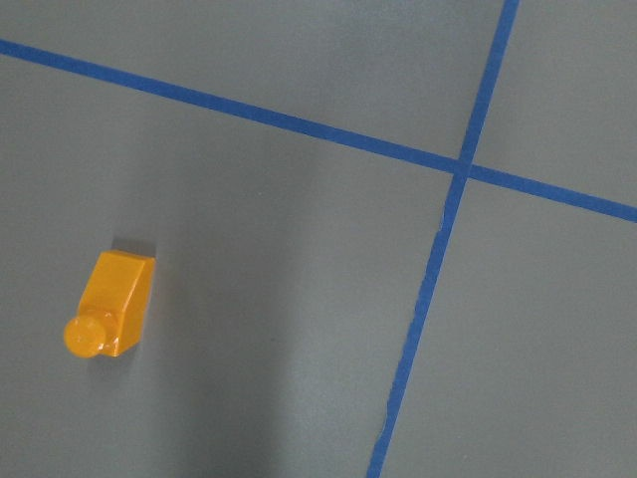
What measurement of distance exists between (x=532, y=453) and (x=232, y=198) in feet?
0.939

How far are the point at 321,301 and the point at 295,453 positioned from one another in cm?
11.5

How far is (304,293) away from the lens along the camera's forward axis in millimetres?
330

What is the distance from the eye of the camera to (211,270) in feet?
1.083

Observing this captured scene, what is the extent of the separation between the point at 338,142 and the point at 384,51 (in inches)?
2.75

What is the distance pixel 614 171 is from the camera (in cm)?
32.1

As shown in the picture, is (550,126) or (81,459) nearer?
(550,126)

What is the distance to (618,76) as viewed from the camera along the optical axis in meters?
0.316

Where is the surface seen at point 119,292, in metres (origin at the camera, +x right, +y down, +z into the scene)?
(-0.131, 0.036, 0.302)

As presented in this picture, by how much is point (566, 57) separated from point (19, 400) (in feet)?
1.518

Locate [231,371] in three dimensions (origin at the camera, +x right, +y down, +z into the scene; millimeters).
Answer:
(-64, 98, 335)

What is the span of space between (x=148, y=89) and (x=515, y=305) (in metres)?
0.300

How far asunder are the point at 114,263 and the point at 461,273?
0.239 m

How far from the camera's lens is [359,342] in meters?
0.332

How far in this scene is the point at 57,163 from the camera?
1.071ft

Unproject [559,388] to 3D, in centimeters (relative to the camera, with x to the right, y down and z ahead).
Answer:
(17.3, 10.9, 33.2)

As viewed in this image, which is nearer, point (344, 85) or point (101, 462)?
point (344, 85)

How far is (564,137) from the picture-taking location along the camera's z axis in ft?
1.048

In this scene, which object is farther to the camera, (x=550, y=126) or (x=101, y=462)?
(x=101, y=462)

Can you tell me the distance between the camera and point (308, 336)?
0.332 m

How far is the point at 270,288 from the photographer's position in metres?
0.330
